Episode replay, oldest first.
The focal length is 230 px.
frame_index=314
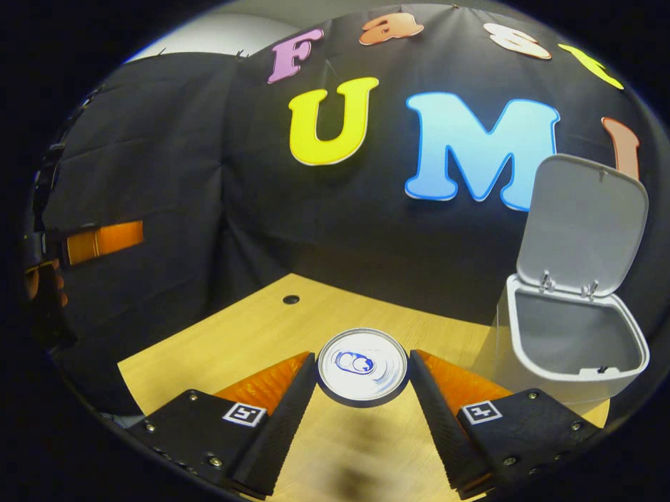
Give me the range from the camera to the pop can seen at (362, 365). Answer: 11.3 cm, roughly.
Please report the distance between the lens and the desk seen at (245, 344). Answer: About 49.8 cm from the camera.
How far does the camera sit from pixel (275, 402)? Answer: Its depth is about 7.9 cm.
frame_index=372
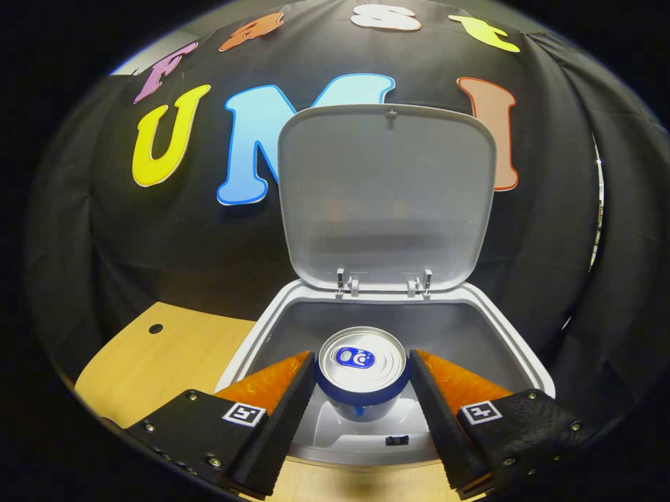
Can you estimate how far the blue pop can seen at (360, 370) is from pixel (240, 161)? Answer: Straight line: 45.8 cm.
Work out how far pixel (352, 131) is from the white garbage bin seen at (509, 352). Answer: Approximately 24.1 cm.
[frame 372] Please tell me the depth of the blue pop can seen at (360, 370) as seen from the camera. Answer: Around 11.0 cm.
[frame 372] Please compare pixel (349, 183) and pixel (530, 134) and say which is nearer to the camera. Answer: Pixel (349, 183) is closer.
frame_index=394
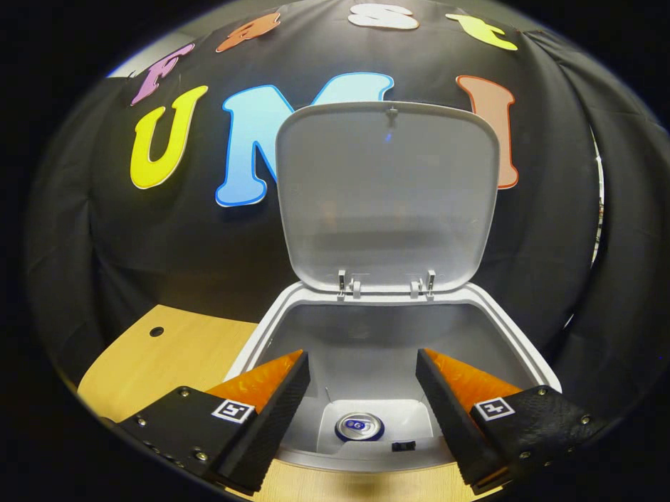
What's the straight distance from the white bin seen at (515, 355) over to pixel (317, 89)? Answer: 53.4 cm or so.
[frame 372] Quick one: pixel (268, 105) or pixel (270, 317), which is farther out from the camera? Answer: pixel (268, 105)
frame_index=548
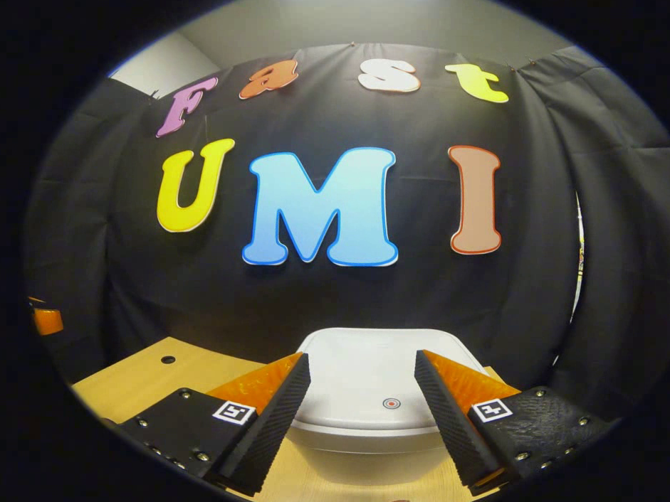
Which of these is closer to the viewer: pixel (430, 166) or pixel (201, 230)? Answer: Going with pixel (430, 166).
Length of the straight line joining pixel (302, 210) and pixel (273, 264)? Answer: The distance is about 15.4 cm.
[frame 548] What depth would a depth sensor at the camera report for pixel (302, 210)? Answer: I'd say 50.3 cm.
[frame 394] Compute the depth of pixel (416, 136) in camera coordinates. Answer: That's 15.3 cm.
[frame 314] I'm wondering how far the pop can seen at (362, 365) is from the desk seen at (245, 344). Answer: 49.4 cm
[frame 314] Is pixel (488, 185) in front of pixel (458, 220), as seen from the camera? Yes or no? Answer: Yes
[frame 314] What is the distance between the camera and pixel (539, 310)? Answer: That's 22.6 cm.
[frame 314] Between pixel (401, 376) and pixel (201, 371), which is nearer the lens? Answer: The closer one is pixel (401, 376).
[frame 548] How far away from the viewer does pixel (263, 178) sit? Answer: That's 52.3 cm.
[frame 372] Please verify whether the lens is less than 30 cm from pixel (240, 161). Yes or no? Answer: No
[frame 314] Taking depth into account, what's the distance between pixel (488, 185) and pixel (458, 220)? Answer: I'd say 11.7 cm.
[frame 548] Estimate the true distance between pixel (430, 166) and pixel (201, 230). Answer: The distance is about 62.5 cm.
